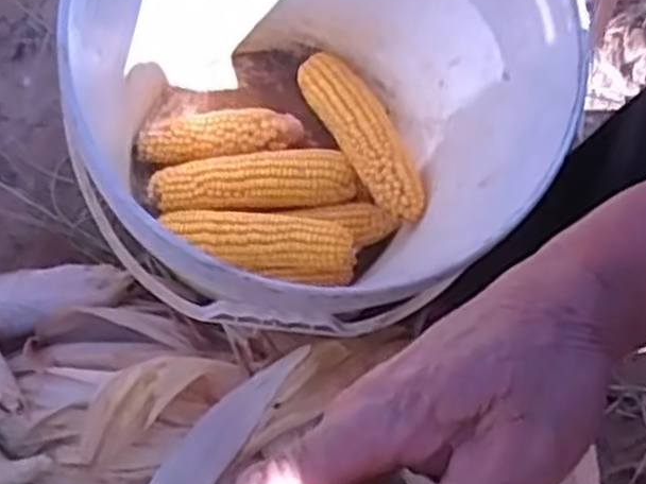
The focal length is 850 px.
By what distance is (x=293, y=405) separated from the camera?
645 mm

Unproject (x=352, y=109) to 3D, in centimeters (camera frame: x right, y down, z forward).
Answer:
(2.6, -12.0, 77.5)

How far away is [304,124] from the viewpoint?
0.820 metres

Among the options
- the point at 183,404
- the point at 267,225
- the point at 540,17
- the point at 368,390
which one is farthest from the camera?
the point at 267,225

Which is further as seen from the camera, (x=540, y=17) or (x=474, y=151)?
(x=474, y=151)

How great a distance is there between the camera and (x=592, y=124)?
95.5 cm

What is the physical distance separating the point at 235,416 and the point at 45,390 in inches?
6.86

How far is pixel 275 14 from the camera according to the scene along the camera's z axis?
30.68 inches

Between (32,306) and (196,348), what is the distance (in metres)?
0.163

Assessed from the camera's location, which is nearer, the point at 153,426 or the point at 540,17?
the point at 540,17

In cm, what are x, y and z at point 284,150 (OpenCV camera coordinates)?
(-3.7, -8.7, 80.5)

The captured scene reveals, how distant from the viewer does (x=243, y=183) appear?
0.779m

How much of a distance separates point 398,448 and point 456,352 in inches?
1.30

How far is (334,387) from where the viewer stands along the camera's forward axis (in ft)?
2.117

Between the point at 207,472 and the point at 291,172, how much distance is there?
285 mm

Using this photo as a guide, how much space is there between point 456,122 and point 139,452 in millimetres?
365

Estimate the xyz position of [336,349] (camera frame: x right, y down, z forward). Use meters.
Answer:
(0.010, 0.082, 0.644)

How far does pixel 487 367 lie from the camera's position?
245 millimetres

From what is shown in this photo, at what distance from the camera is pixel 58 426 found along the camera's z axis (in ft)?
2.194

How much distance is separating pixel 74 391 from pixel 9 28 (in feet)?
1.646

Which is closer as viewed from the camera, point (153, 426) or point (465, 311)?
point (465, 311)

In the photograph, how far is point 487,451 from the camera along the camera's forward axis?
0.234m

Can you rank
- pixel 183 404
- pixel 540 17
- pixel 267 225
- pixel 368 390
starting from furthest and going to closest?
pixel 267 225 > pixel 183 404 > pixel 540 17 > pixel 368 390
